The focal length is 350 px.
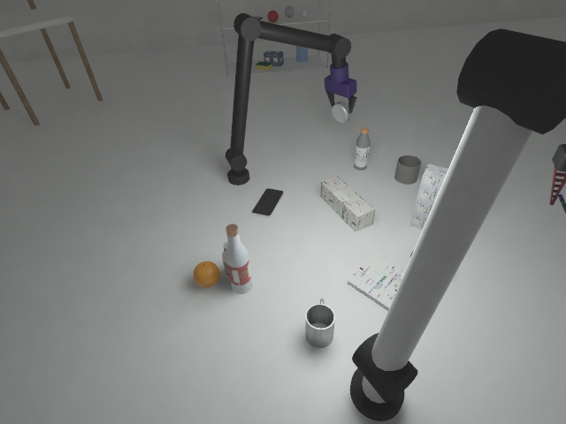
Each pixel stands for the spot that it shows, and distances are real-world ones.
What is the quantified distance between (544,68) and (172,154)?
1500 millimetres

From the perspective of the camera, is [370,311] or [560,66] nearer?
[560,66]

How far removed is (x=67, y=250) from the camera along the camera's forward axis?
117.6cm

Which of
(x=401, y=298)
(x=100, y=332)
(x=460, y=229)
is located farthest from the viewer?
(x=100, y=332)

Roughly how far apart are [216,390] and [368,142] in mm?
1019

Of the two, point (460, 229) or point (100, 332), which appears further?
point (100, 332)

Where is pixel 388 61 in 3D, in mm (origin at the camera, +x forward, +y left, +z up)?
(2481, -740, 1056)

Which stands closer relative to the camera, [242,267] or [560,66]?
[560,66]

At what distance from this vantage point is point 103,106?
2077 mm

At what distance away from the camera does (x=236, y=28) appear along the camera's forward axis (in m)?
1.115

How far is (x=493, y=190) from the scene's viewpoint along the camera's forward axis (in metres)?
0.432

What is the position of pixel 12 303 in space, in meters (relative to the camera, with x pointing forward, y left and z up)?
(1.020, 0.778, -0.264)

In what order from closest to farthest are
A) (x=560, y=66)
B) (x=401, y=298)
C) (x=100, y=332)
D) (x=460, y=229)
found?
(x=560, y=66)
(x=460, y=229)
(x=401, y=298)
(x=100, y=332)

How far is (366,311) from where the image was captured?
0.953 metres

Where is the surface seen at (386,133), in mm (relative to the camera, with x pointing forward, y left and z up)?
(1692, -497, 374)

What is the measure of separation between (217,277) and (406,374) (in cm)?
56.1

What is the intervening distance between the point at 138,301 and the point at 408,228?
0.876 metres

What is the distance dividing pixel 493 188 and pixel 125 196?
51.26 inches

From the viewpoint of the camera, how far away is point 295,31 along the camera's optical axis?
1.164 metres

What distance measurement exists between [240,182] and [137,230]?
0.422 meters

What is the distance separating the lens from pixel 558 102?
35.8 centimetres

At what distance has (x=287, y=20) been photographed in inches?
89.01

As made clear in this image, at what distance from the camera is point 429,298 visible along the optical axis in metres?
0.542
